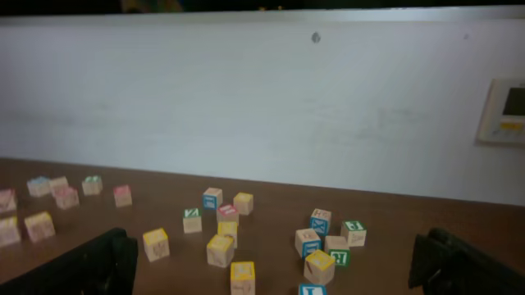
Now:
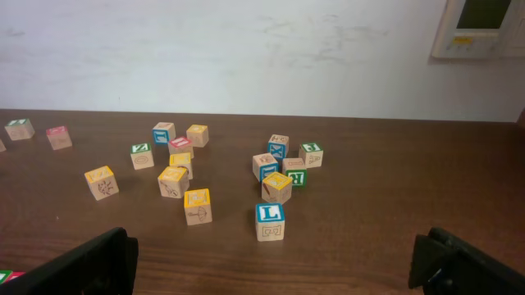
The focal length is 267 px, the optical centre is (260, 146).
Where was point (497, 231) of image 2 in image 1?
out of view
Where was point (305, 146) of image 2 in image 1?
[348, 224]
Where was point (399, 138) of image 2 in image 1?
[447, 221]
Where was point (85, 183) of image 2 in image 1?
[142, 244]
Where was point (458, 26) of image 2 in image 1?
[505, 113]
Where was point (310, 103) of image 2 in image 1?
[351, 177]
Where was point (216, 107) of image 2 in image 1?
[260, 175]
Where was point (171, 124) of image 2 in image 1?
[220, 191]
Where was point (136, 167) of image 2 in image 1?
[186, 231]
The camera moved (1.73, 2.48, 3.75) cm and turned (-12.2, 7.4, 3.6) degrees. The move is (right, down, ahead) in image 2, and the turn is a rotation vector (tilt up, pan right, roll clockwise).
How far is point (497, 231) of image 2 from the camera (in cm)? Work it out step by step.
In image 1: out of view, so can't triangulate
Depth ~ 32.5 cm
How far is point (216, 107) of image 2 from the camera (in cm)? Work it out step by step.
In image 1: (260, 175)
Lens distortion: small
With the camera's turn undone = (260, 175) rotated by (12.2, -7.4, -3.6) degrees = (225, 119)
Shift in y = 119 - 107 = 12 px
Pixels from centre = 119 - 146 = -27 px
Depth = (focal length * move down - pixels from centre * move ahead) / shift = (267 * 2.48 - (-27) * 3.75) / 12 = (662.16 - (-101.25)) / 12 = 763.41 / 12 = 63.6 cm
